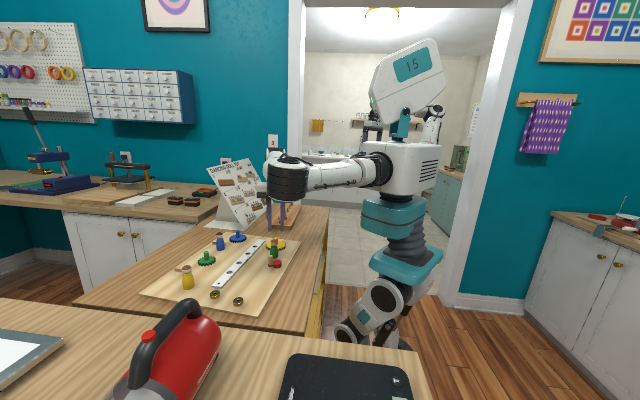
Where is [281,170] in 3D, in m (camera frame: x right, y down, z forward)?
(-0.076, -0.058, 0.455)

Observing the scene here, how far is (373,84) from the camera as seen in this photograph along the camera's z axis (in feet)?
2.621

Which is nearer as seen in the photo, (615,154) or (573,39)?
(573,39)

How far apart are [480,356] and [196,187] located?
219.2cm

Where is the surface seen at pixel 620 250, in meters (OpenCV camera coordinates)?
(1.539, 0.259, 1.178)

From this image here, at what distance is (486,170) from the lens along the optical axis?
1.527m

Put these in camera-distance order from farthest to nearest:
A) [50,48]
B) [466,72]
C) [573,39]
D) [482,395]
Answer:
[466,72] → [50,48] → [573,39] → [482,395]

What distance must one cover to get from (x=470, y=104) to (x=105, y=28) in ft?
15.246

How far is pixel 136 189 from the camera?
1.455 m

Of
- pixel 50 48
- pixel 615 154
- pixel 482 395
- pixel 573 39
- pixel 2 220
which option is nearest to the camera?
pixel 482 395

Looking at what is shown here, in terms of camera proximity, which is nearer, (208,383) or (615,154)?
(208,383)

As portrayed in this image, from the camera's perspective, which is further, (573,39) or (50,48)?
(50,48)

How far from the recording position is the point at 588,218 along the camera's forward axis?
138.1cm

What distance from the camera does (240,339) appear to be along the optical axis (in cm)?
48.6

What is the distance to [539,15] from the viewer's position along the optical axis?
1289mm

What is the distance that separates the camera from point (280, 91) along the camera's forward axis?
1541mm

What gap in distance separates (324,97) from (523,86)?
3173mm

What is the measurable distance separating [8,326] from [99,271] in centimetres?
106.1

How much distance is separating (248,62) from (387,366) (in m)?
1.734

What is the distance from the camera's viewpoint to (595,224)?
132.4 cm

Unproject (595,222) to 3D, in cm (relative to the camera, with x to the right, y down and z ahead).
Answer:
(159.2, 13.0, 132.9)

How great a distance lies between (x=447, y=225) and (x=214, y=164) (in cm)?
289.7

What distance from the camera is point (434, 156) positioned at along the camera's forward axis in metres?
0.830
